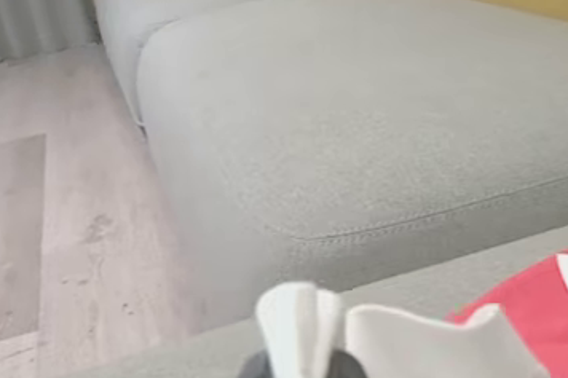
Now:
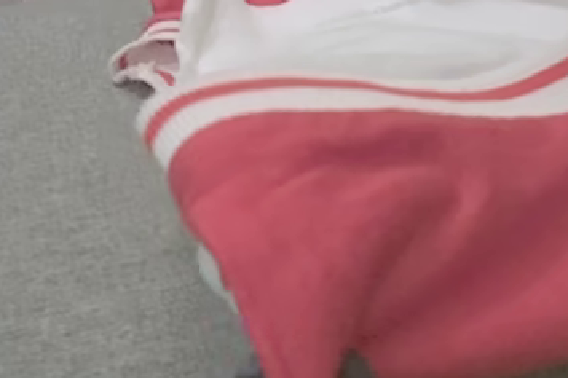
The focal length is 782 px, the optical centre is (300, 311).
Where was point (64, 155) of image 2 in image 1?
out of view
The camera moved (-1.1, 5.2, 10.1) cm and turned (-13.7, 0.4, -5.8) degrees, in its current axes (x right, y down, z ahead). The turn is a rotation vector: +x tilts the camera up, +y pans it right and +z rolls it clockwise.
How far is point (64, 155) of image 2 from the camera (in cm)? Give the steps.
In image 1: out of view, so can't triangulate
Estimated depth ≈ 19.3 cm
